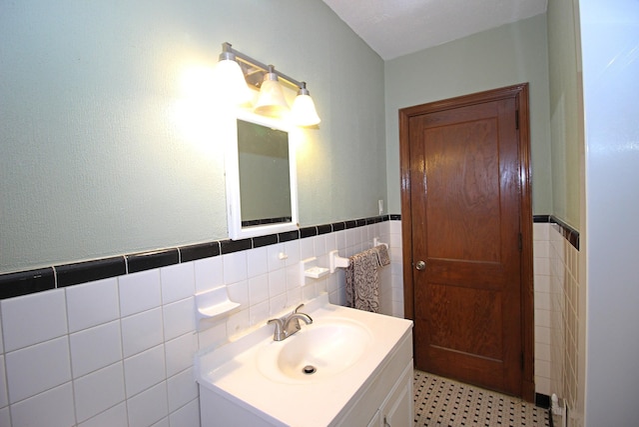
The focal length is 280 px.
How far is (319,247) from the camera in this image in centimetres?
147

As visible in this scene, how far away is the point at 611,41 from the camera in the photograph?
69cm

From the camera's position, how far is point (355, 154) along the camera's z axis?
6.04ft

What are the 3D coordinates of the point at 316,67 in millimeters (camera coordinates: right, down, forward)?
(-19, -792, 1506)

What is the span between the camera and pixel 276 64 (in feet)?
4.14

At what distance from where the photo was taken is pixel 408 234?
7.17 ft

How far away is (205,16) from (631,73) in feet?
4.15

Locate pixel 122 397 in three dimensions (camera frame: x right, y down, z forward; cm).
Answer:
(-54, 50, 76)

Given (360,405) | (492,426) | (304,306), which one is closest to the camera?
(360,405)

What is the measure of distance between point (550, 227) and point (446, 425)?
1.34 metres

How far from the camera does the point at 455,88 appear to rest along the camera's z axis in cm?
198

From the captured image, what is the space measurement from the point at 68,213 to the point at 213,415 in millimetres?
743

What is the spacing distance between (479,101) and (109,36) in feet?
6.78

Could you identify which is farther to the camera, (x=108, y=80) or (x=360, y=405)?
(x=360, y=405)

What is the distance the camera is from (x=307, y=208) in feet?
4.66

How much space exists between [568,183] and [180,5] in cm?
157

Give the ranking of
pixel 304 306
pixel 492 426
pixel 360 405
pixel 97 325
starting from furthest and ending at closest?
1. pixel 492 426
2. pixel 304 306
3. pixel 360 405
4. pixel 97 325

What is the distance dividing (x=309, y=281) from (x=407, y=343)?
1.76 ft

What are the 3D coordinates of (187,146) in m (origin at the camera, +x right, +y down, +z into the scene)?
(-0.44, -0.22, 0.92)

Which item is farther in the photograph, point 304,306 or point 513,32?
point 513,32

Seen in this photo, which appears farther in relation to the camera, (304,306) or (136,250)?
(304,306)

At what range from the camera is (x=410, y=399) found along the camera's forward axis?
4.33 ft

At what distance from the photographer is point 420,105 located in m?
2.11
